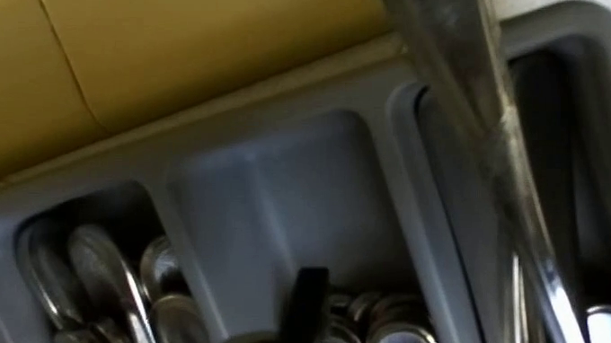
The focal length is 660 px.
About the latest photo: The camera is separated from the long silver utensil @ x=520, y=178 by 5.9 in.
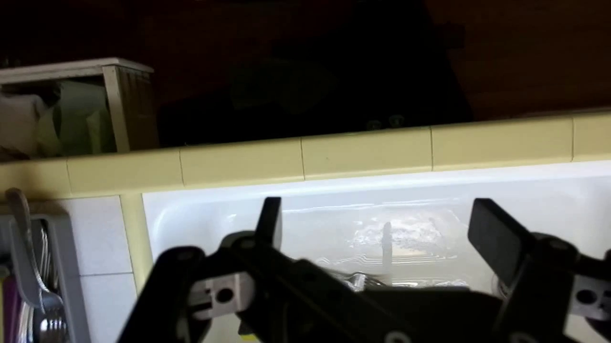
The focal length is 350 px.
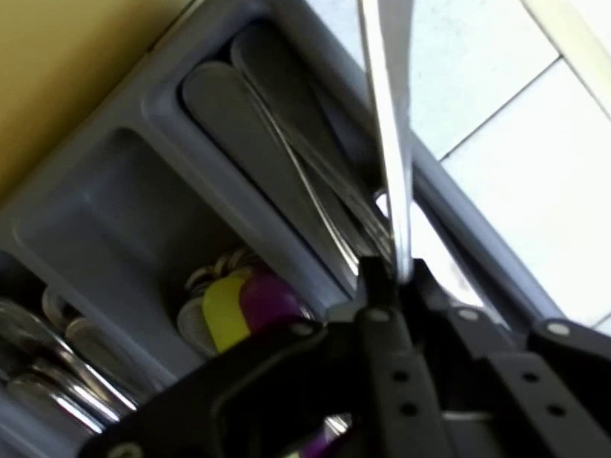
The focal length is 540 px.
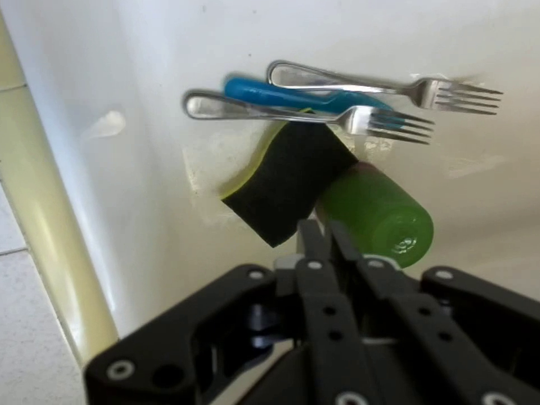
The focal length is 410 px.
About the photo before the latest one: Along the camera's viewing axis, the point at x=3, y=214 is 7.0 in out.
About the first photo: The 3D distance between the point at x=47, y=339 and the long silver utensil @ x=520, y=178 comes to 5.8 in.
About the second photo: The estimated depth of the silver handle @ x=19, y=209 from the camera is 16.7 in.
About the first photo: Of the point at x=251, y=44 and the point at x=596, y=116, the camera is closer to the point at x=596, y=116.
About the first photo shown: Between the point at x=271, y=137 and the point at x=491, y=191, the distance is 2.3 in.
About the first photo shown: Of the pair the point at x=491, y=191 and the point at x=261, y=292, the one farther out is the point at x=261, y=292.
